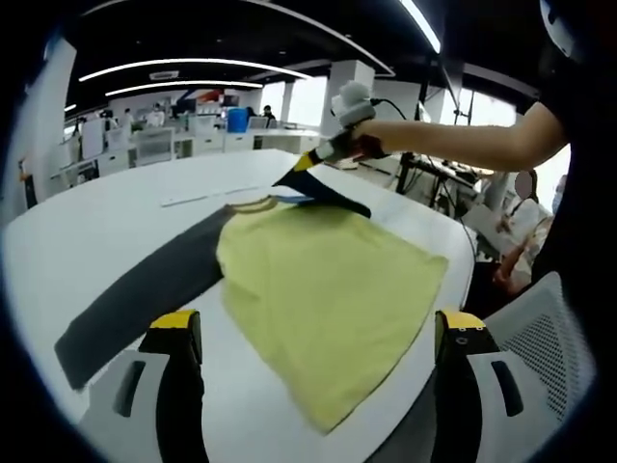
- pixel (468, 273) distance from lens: 339mm
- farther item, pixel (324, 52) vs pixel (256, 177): Pixel (324, 52)
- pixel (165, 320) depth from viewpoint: 78mm
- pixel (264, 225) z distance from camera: 382mm
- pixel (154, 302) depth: 182mm
